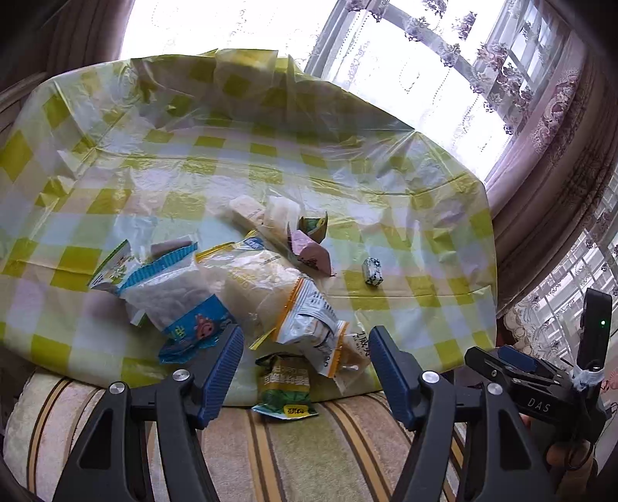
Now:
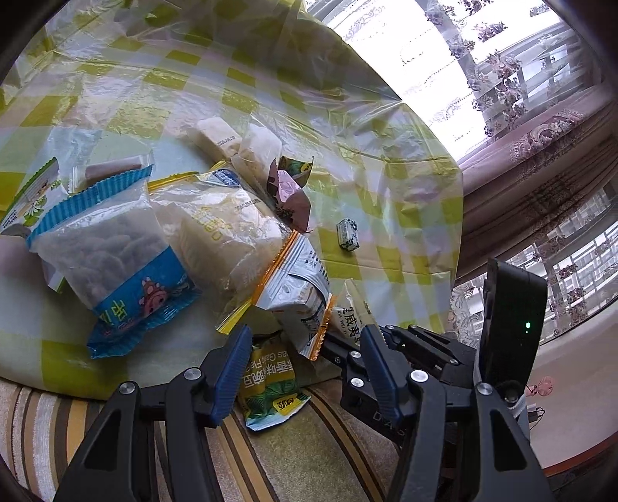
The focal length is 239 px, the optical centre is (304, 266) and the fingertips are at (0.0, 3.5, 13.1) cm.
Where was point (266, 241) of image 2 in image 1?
[283, 285]
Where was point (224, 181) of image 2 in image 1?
[252, 246]
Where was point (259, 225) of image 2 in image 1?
[277, 275]
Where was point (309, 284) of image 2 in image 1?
[315, 318]
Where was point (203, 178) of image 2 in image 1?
[237, 246]
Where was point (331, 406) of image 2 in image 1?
[351, 416]
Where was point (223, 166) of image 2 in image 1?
[252, 234]
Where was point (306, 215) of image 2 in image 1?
[327, 261]
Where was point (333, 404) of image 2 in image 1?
[353, 415]
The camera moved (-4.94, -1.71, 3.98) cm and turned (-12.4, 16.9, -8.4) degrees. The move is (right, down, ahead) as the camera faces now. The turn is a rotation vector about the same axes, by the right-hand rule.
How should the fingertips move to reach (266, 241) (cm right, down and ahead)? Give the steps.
In image 1: (283, 285)
Lens distortion: small
Without the rotation = (283, 285) rotated by (12.4, -16.9, 8.4) degrees = (208, 223)
Disparity in x = 208 - 266 = -58 px
Pixels from centre = 208 - 304 = -96 px
Depth = (focal length * move right - pixels from centre * move ahead) / disparity = (239 * (-4.94) - (-96) * 3.98) / (-58) = (-1180.66 - (-382.08)) / (-58) = -798.58 / (-58) = 13.8 cm
Right of the camera = (x - centre x) * depth / focal length = (266 - 304) * 13.8 / 239 = -2.2 cm
Down from the camera = (y - centre y) * depth / focal length = (241 - 266) * 13.8 / 239 = -1.4 cm
Offset = (right, down, depth) - fingertips = (-2.2, -1.4, 13.8) - (0.0, 3.5, 13.1) = (-2.2, -4.9, 0.7) cm
Between the fingers? no
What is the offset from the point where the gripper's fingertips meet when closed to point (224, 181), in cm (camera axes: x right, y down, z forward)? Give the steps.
In image 1: (252, 246)
Lens distortion: too large to triangulate
Depth by eye ~ 15.0 cm
Right of the camera ~ -5.5 cm
Down from the camera ~ -5.9 cm
Offset = (right, down, depth) - fingertips = (-5.5, -5.9, 15.0) - (0.0, 3.5, 13.1) = (-5.5, -9.4, 1.9) cm
Between the fingers? no
